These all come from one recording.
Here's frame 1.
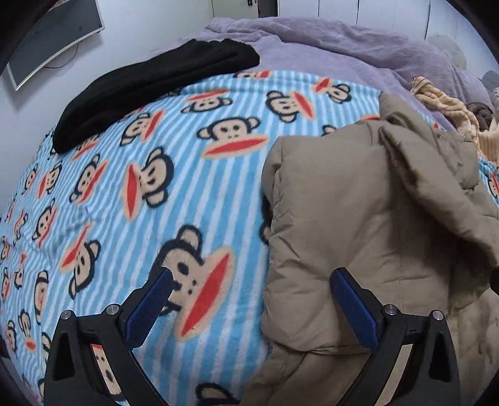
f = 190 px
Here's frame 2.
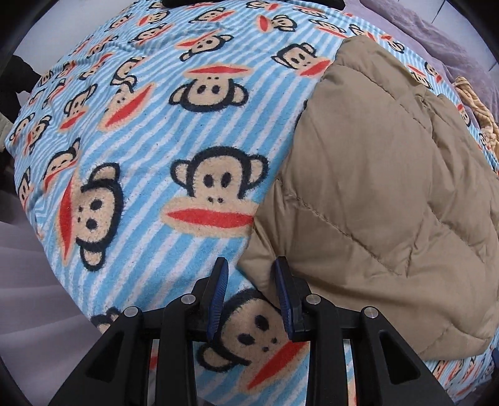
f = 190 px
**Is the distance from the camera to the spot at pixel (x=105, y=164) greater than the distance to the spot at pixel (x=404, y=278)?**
Yep

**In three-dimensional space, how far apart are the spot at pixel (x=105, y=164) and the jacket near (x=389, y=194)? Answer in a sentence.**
In the real scene, the spot at pixel (x=105, y=164) and the jacket near (x=389, y=194) are separated by 19.5 centimeters, point to point.

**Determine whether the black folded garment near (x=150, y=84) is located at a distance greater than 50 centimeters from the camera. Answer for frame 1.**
Nope

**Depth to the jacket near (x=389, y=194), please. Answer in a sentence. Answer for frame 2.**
The z-distance from the camera to the jacket near (x=389, y=194) is 8.8 centimeters.

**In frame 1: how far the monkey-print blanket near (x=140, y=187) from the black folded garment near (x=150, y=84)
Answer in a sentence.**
The monkey-print blanket near (x=140, y=187) and the black folded garment near (x=150, y=84) are 23.2 centimeters apart.

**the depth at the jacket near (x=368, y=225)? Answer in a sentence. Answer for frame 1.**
The image puts the jacket near (x=368, y=225) at a depth of 11.6 centimeters.

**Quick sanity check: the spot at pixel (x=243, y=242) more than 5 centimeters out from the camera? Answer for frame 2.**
Yep

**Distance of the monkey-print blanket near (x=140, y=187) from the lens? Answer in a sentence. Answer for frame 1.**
The estimated depth of the monkey-print blanket near (x=140, y=187) from the camera is 17.5 centimeters.

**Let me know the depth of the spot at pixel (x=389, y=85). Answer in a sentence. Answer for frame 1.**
The image puts the spot at pixel (x=389, y=85) at a depth of 34.2 centimeters.

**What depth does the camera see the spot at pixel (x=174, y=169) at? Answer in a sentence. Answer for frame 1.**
Measured from the camera, the spot at pixel (x=174, y=169) is 18.0 centimeters away.

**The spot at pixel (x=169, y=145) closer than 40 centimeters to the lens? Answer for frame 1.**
Yep

